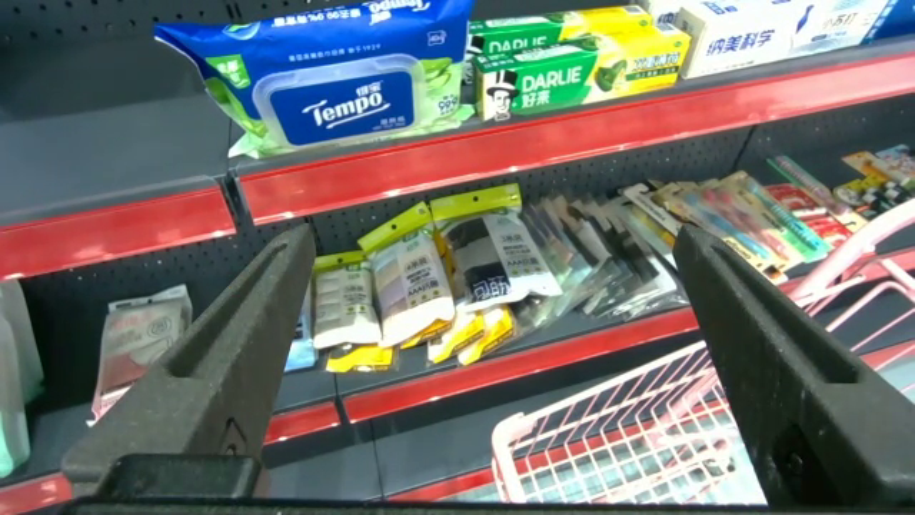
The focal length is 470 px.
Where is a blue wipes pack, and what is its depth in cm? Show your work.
Pixel: (335, 73)
Edge pixels: (208, 90), (461, 62)
Size in the image = √((461 - 208)² + (90 - 62)²) = 255 px
Physical size ≈ 16.2 cm
Depth = focal length · physical size / size in the image = 470 · 16.2 / 255 = 29.9 cm
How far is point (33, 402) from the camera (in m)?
0.669
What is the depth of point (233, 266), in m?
0.769
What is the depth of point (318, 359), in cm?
68.5
